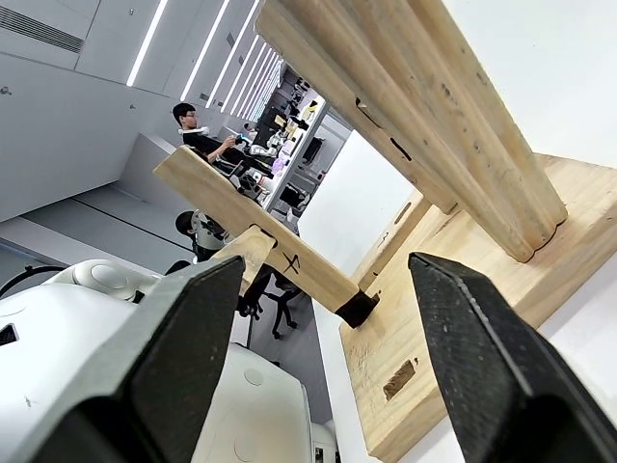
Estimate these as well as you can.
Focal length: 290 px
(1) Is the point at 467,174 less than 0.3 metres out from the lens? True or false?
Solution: True
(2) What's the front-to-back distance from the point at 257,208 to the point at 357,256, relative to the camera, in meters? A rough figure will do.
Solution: 0.16
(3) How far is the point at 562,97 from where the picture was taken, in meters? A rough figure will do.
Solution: 0.24
